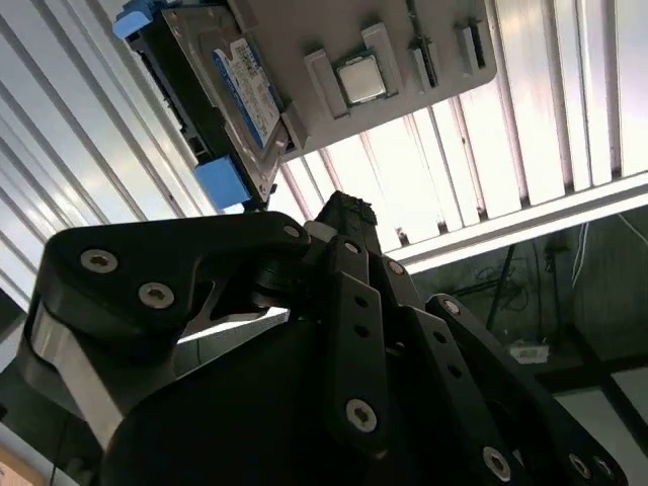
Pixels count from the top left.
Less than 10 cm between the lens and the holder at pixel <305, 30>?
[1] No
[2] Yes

1

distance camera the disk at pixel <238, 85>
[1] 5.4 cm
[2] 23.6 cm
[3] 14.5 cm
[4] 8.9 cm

2

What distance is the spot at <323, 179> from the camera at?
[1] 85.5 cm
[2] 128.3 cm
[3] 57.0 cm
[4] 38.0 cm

4

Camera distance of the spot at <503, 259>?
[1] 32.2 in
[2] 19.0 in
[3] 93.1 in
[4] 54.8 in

4

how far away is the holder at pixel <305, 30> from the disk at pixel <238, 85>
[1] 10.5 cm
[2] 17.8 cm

1

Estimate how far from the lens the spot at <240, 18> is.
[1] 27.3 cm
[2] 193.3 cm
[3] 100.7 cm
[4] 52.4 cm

1

